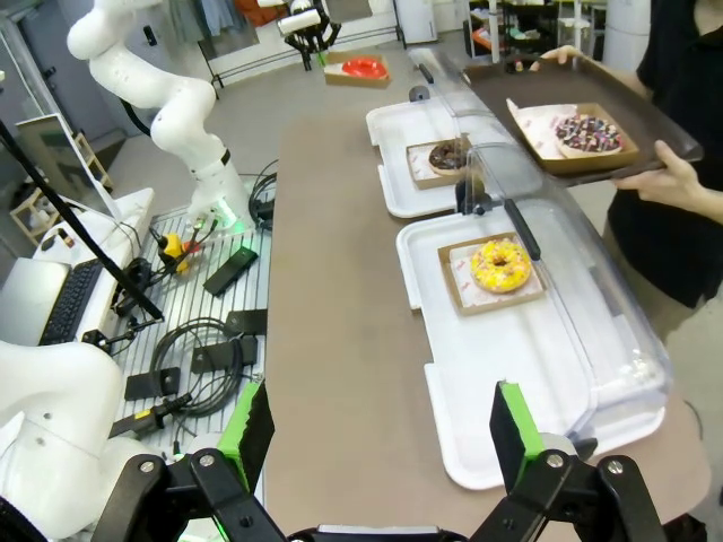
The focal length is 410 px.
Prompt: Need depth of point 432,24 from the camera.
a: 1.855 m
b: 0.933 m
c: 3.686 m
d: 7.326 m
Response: c

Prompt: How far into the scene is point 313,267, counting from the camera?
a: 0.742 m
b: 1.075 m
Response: a

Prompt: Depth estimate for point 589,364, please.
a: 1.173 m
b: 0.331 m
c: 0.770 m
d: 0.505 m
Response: b

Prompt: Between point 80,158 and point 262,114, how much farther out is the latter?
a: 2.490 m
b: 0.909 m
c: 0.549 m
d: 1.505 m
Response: a

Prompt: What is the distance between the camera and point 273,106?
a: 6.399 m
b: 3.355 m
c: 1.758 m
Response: b

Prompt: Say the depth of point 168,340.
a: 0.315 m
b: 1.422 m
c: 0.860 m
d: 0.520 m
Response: c

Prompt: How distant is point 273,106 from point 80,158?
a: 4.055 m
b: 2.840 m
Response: b

